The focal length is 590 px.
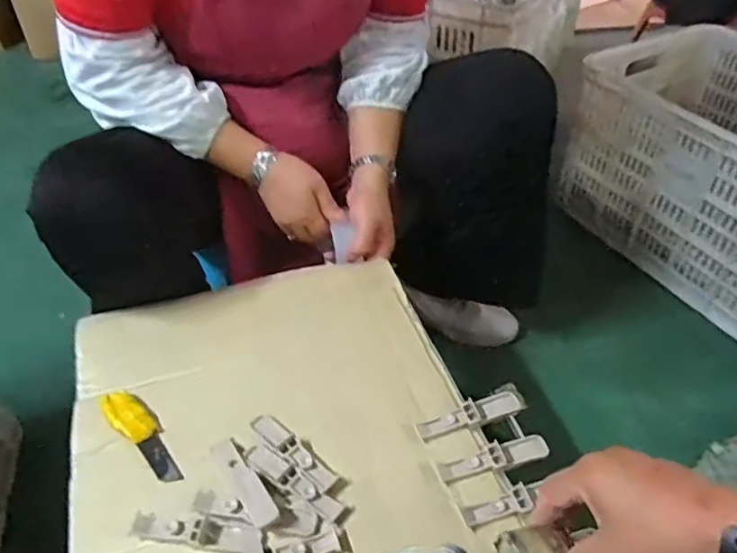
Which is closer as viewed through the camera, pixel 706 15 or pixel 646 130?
pixel 646 130

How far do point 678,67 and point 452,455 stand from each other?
1.055m

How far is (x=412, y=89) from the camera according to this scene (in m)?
0.761

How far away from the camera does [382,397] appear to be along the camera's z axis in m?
0.564

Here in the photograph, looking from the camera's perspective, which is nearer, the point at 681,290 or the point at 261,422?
the point at 261,422

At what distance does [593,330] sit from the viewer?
937 mm

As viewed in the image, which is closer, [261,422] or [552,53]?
[261,422]

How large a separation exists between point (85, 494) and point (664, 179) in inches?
37.76

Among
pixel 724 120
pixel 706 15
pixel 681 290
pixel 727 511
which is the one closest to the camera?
pixel 727 511

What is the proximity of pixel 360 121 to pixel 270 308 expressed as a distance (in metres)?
0.281

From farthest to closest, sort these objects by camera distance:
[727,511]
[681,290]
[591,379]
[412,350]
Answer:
[681,290], [591,379], [412,350], [727,511]

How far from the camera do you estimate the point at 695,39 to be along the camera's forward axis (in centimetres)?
117.6

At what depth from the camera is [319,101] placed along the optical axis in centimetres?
78.9

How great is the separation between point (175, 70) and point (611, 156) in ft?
2.542

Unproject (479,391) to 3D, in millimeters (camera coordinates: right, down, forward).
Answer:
(171, 177, 913)

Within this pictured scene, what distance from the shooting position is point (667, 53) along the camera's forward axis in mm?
1193

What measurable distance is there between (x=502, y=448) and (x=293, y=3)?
54.6 cm

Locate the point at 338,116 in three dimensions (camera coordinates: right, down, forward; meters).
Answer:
(-0.041, -0.219, 0.811)

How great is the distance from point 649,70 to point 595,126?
253 millimetres

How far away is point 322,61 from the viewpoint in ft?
2.497

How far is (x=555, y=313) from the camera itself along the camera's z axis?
94.4 cm

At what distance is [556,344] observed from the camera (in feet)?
3.081

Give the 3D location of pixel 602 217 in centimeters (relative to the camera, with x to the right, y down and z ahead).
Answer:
(44.8, -11.2, 113.5)
